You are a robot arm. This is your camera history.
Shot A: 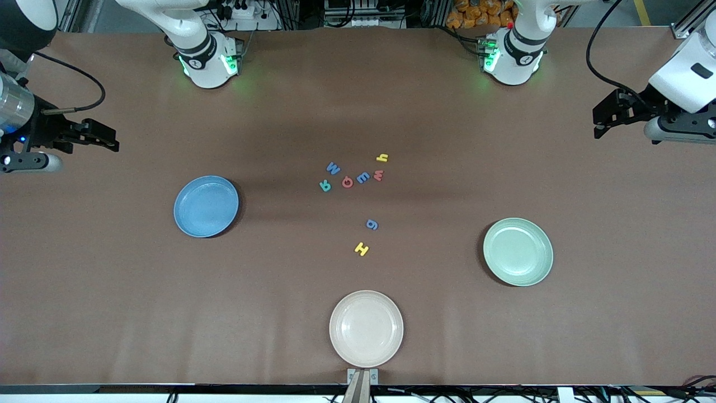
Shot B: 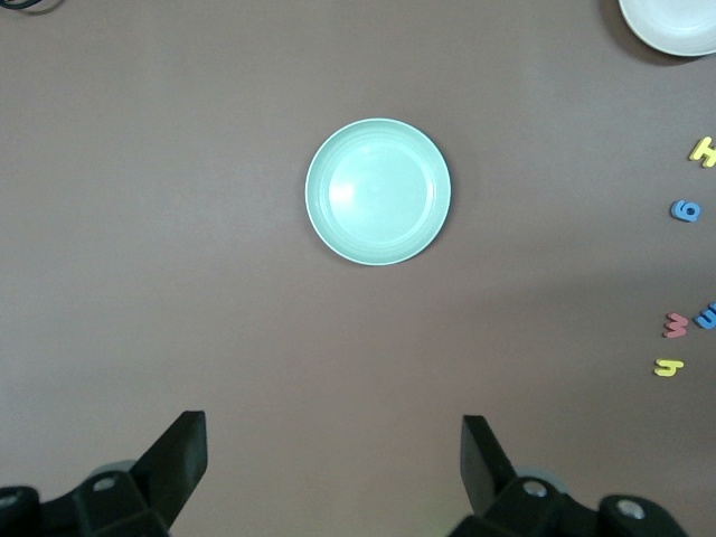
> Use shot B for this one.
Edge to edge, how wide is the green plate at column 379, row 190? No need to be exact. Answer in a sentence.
The real width of the green plate at column 379, row 190 is roughly 20 centimeters.
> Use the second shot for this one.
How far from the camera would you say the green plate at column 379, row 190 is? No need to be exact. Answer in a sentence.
Relative to the camera, the green plate at column 379, row 190 sits at a depth of 61 centimeters.
